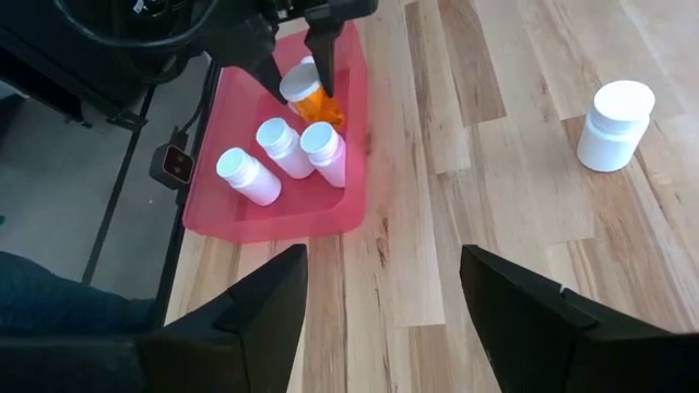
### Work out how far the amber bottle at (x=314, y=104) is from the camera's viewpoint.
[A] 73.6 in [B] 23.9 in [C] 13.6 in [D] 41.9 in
[C] 13.6 in

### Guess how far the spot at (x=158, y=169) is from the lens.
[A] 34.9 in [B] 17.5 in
[B] 17.5 in

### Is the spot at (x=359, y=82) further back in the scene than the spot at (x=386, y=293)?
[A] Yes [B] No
[A] Yes

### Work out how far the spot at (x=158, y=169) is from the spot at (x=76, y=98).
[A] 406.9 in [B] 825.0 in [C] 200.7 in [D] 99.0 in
[D] 99.0 in

